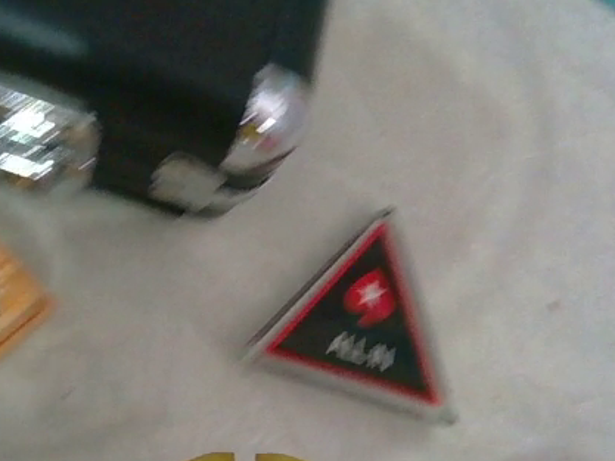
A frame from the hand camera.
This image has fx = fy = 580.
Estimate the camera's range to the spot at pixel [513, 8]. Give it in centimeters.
25.7 centimeters
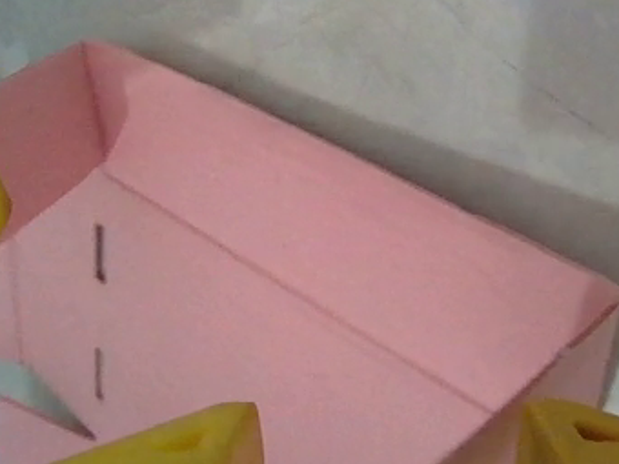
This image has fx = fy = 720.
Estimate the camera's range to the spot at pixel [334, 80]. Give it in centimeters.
14.1 centimeters
